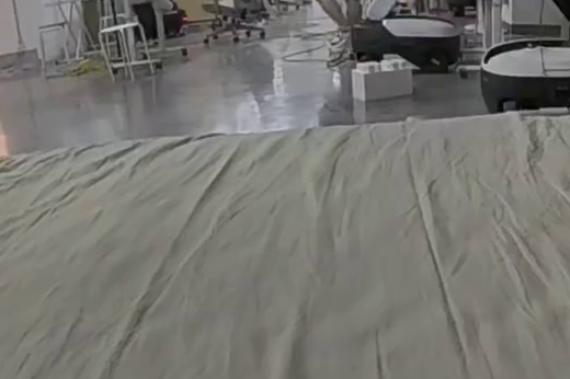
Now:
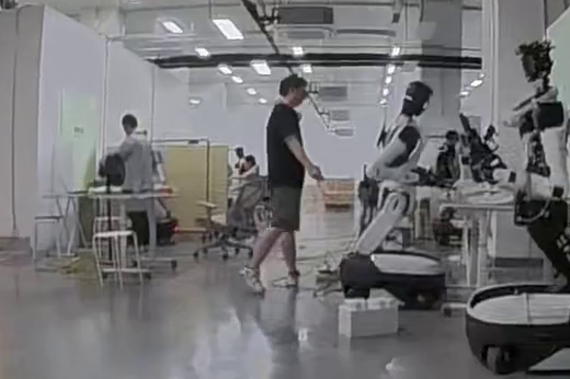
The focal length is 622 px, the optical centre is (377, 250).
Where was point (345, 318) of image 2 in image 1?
[359, 81]
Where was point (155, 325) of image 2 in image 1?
[169, 111]
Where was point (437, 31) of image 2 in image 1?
out of view
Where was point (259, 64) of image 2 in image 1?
out of view
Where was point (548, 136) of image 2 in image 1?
out of view
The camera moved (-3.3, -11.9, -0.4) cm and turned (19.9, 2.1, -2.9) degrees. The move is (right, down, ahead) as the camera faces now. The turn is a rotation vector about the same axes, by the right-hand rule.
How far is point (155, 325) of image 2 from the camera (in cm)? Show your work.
Same point in image 1: (169, 111)
Lens distortion: too large to triangulate
Depth ≈ 380.6 cm
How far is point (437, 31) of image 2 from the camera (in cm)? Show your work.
Same point in image 1: out of view, so can't triangulate
Depth ≈ 742.3 cm
